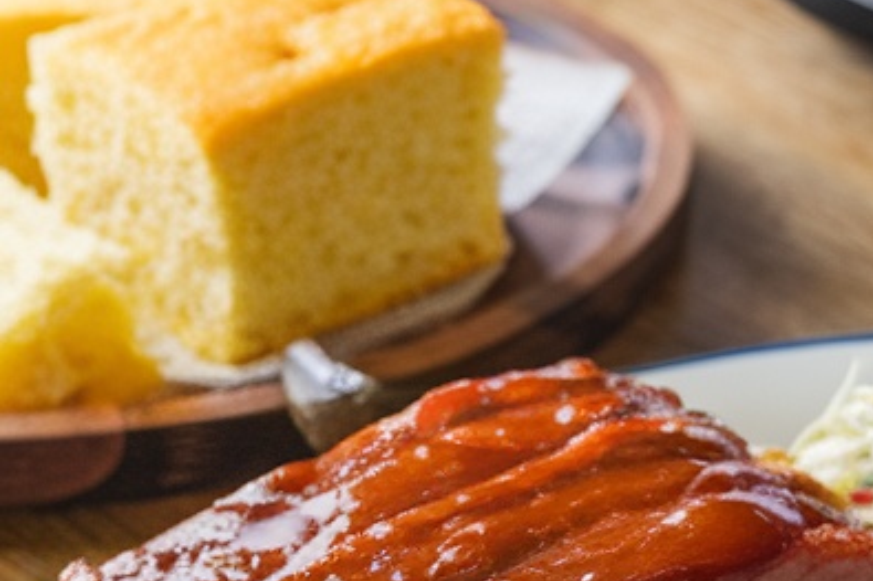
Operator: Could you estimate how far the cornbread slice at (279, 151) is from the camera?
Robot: Maybe 99.9 centimetres.
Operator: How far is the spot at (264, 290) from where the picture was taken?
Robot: That's 100.9 centimetres.
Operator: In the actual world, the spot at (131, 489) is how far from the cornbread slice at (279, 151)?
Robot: Around 7.5 centimetres.
